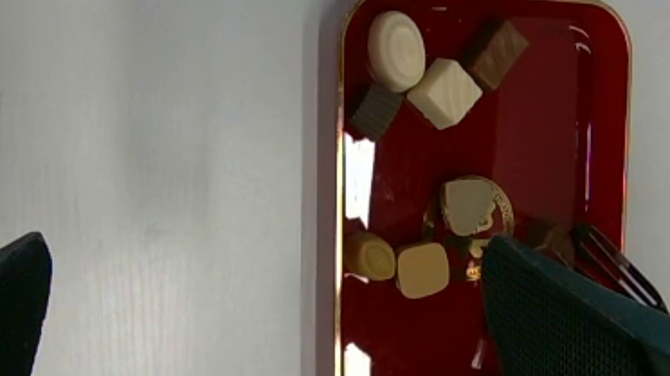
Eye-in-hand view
<question>Range to the red tray at (544, 137)? Answer in a sentence.</question>
<answer>Seen from the camera, the red tray at (544, 137) lies at a depth of 378 mm.</answer>
<question>Range to the chocolate at (501, 44)? Answer in a sentence.</question>
<answer>Seen from the camera, the chocolate at (501, 44) lies at a depth of 349 mm.</answer>
<question>In this image, is the chocolate at (501, 44) narrower than 40 mm? Reply YES or NO.</question>
<answer>YES</answer>
<question>Okay, and how long is the chocolate at (501, 44)? Answer in a sentence.</question>
<answer>A ruler laid along the chocolate at (501, 44) would read about 33 mm.</answer>
